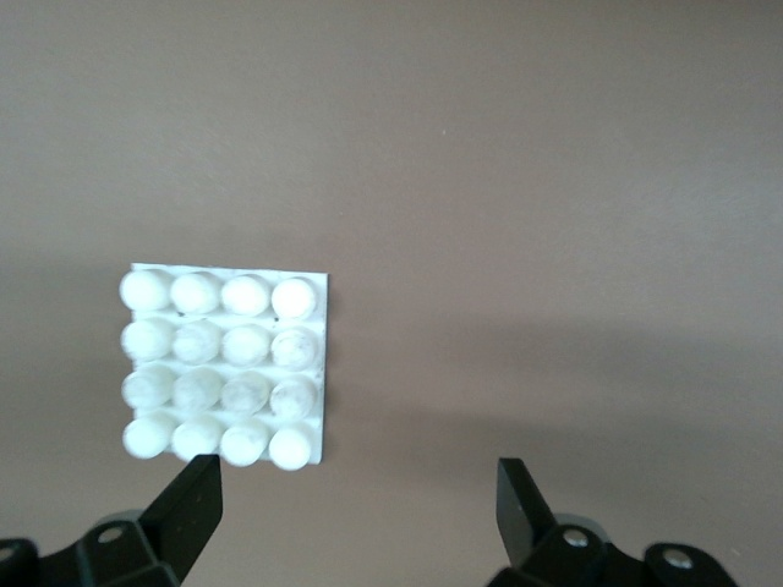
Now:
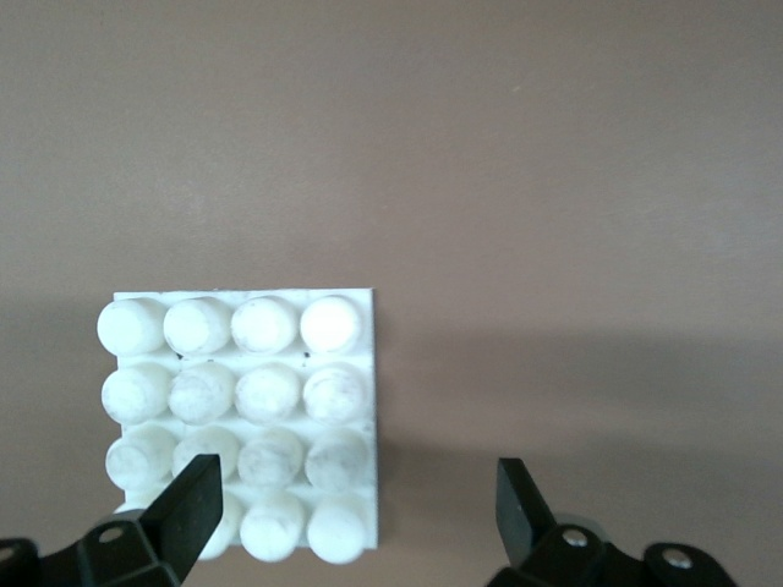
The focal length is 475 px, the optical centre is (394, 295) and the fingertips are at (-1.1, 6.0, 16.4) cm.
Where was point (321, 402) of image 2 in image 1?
[283, 353]
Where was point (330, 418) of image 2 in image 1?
[290, 366]
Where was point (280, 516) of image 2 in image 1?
[250, 434]
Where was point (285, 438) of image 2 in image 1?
[257, 378]
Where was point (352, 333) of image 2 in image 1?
[309, 305]
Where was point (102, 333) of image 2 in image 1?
[123, 293]
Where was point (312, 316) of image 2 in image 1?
[280, 291]
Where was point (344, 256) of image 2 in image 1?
[308, 248]
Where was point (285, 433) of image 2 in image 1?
[257, 375]
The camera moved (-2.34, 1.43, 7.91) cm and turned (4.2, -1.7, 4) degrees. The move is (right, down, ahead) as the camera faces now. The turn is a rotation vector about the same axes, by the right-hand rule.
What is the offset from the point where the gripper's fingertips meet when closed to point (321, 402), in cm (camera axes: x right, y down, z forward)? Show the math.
Match in image 1: (283, 353)
Lens distortion: small
With the camera's turn undone = (283, 353) rotated by (-4.2, 1.7, -4) degrees = (302, 395)
Parallax in x = 302 - 321 = -19 px
Pixels from centre = 302 - 394 = -92 px
Depth = (focal length · move right - pixels from centre · move ahead) / parallax = (475 · (-2.34) - (-92) · 7.91) / (-19) = (-1111.5 - (-727.72)) / (-19) = -383.78 / (-19) = 20.2 cm
Right of the camera = (x - centre x) · depth / focal length = (321 - 394) · 20.2 / 475 = -3.1 cm
Down from the camera = (y - centre y) · depth / focal length = (402 - 295) · 20.2 / 475 = 4.6 cm
From the fingertips = (right, down, depth) - fingertips = (-3.1, 4.6, 20.2) - (-1.1, 6.0, 16.4) = (-2.0, -1.4, 3.8) cm
If I closed now, would that point be between the fingertips? no
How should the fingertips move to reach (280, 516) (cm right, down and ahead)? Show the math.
Match in image 1: (250, 434)
Lens distortion: small
With the camera's turn undone = (250, 434) rotated by (-4.2, 1.7, -4) degrees = (273, 481)
Parallax in y = 481 - 516 = -35 px
Pixels from centre = 481 - 295 = 186 px
Depth = (focal length · move down - pixels from centre · move ahead) / parallax = (475 · 1.43 - 186 · 7.91) / (-35) = (679.25 - 1471.26) / (-35) = -792.01 / (-35) = 22.6 cm
Right of the camera = (x - centre x) · depth / focal length = (280 - 394) · 22.6 / 475 = -5.4 cm
Down from the camera = (y - centre y) · depth / focal length = (516 - 295) · 22.6 / 475 = 10.5 cm
From the fingertips = (right, down, depth) - fingertips = (-5.4, 10.5, 22.6) - (-1.1, 6.0, 16.4) = (-4.3, 4.5, 6.2) cm
If I closed now, would that point be between the fingertips? no
